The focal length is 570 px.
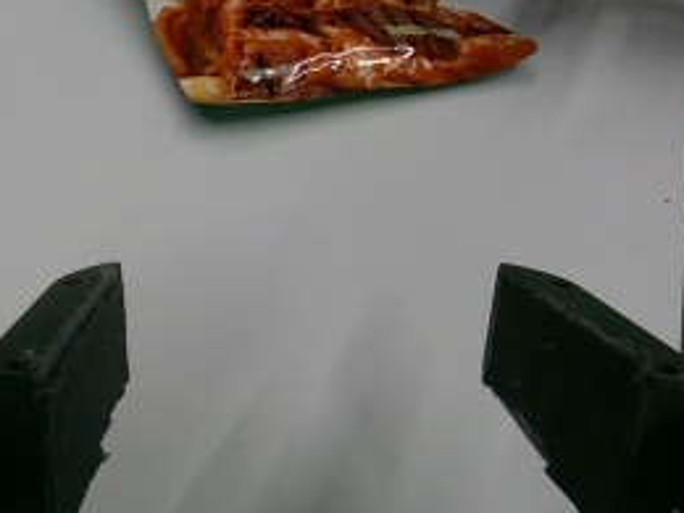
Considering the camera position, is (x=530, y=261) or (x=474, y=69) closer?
(x=530, y=261)

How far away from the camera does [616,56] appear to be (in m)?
0.308

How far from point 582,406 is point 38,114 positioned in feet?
0.663

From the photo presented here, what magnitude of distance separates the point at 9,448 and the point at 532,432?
0.076 meters

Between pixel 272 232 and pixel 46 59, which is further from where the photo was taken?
pixel 46 59

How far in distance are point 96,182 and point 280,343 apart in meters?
0.086

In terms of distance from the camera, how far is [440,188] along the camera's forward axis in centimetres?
21.7

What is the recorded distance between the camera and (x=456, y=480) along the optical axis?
0.479 ft

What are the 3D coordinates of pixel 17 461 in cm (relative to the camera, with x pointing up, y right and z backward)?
(-2.5, -3.9, -6.4)

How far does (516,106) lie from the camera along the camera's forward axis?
0.262m

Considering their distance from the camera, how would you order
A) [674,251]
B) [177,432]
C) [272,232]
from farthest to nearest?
[674,251] > [272,232] > [177,432]

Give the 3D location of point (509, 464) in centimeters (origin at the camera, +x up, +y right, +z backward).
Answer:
(-5.3, 4.2, -15.2)

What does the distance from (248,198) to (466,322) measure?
0.081 metres

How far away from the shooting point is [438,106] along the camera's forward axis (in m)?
0.251

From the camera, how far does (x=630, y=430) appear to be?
0.246 ft

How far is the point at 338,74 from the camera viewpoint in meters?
0.237

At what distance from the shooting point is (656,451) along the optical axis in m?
0.075

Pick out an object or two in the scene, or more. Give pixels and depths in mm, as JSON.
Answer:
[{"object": "pouch", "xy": [332, 30], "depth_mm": 251}]
